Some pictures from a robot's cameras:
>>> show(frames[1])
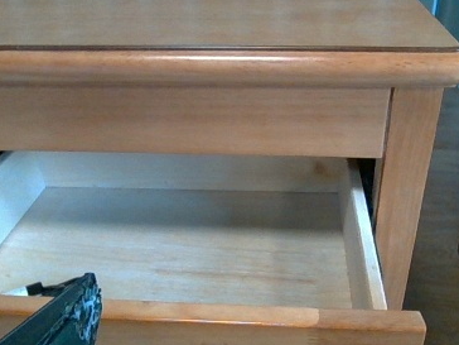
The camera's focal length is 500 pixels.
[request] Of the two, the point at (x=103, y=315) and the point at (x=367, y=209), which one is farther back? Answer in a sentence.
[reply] Between the point at (x=103, y=315) and the point at (x=367, y=209), the object deeper in the scene is the point at (x=367, y=209).
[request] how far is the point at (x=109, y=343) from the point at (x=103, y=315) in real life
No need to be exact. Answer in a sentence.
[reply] The Euclidean distance from the point at (x=103, y=315) to the point at (x=109, y=343) measures 2cm.
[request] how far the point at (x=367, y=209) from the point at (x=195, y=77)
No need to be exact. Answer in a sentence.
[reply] The actual distance between the point at (x=367, y=209) and the point at (x=195, y=77) is close to 19cm.
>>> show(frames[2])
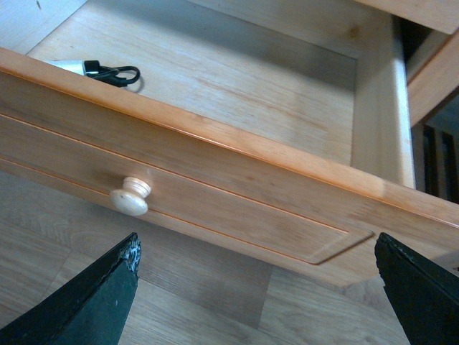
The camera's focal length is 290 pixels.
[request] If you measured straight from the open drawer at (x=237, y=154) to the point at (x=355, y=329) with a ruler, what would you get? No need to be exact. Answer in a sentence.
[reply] The real-world distance between the open drawer at (x=237, y=154) and the point at (x=355, y=329) is approximately 50cm.
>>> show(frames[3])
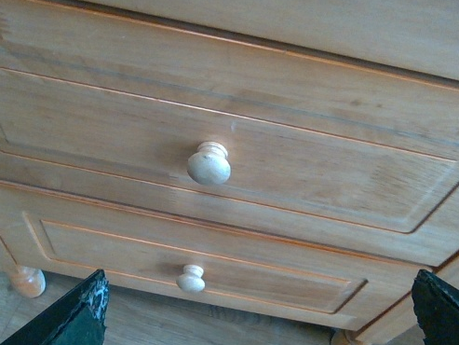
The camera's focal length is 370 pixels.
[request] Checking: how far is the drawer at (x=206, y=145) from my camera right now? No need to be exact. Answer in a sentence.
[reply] From the viewpoint of this photo, the drawer at (x=206, y=145) is 21cm away.
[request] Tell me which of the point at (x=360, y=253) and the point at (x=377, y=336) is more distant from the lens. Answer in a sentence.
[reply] Depth comparison of the point at (x=360, y=253) and the point at (x=377, y=336): the farther is the point at (x=377, y=336).
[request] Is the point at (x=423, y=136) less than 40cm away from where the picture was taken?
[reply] yes
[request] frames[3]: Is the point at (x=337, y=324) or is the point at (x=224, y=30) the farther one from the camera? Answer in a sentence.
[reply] Of the two, the point at (x=337, y=324) and the point at (x=224, y=30), the farther is the point at (x=337, y=324).
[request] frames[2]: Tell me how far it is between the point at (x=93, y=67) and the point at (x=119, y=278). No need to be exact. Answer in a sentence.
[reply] Taking depth into account, the point at (x=93, y=67) and the point at (x=119, y=278) are 25cm apart.
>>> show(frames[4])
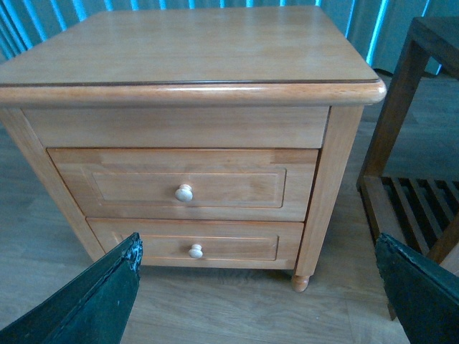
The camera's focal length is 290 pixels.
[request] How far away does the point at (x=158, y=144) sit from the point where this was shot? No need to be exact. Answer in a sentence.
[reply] The z-distance from the camera to the point at (x=158, y=144) is 37cm.
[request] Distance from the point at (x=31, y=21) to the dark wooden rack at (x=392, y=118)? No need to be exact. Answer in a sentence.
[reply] The estimated distance from the point at (x=31, y=21) to the dark wooden rack at (x=392, y=118) is 174cm.
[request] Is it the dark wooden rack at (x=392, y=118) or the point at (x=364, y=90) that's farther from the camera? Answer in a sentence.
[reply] Between the dark wooden rack at (x=392, y=118) and the point at (x=364, y=90), the one lying at greater depth is the dark wooden rack at (x=392, y=118).
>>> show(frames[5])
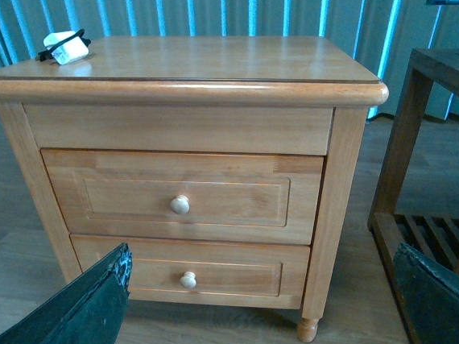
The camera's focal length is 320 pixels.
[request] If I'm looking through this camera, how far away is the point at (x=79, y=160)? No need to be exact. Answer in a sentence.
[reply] The photo places the point at (x=79, y=160) at a depth of 42cm.
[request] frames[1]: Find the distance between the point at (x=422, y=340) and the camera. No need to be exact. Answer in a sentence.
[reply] By my estimate, the point at (x=422, y=340) is 26cm from the camera.
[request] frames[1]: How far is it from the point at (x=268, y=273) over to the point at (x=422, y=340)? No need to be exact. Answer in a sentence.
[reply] The point at (x=422, y=340) lies at a distance from the point at (x=268, y=273) of about 20cm.
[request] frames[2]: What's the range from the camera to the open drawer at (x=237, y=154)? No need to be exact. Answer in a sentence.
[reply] The depth of the open drawer at (x=237, y=154) is 13cm.
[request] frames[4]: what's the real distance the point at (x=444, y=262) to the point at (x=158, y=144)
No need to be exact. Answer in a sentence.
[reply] The vector from the point at (x=444, y=262) to the point at (x=158, y=144) has a length of 45cm.
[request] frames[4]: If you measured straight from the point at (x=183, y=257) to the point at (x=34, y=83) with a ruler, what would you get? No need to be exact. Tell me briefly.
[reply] Straight-line distance, the point at (x=183, y=257) to the point at (x=34, y=83): 37cm.
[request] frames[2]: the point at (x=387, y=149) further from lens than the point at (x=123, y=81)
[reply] no
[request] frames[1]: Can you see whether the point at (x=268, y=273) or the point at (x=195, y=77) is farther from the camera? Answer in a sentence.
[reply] Depth comparison of the point at (x=268, y=273) and the point at (x=195, y=77): the farther is the point at (x=268, y=273).
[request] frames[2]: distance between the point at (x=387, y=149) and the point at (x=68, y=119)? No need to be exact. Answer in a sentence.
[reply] distance from the point at (x=387, y=149) to the point at (x=68, y=119) is roughly 22cm
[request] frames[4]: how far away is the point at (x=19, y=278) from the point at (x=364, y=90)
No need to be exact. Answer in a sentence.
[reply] In the real scene, the point at (x=364, y=90) and the point at (x=19, y=278) are separated by 81cm, point to point.
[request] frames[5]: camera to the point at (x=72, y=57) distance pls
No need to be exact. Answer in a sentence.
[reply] The camera is separated from the point at (x=72, y=57) by 43cm.
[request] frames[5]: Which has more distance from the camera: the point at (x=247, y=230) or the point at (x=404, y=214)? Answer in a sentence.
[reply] Of the pair the point at (x=404, y=214) and the point at (x=247, y=230), the one farther out is the point at (x=404, y=214).
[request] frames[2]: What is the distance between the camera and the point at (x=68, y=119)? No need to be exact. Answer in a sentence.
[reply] Relative to the camera, the point at (x=68, y=119) sits at a depth of 15cm.
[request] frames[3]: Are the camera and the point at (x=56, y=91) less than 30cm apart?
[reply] yes
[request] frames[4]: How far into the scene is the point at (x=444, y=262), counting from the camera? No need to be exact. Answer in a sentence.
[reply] By my estimate, the point at (x=444, y=262) is 42cm from the camera.
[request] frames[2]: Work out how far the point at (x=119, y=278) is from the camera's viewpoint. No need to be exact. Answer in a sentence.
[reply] The distance between the lens and the point at (x=119, y=278) is 8cm.
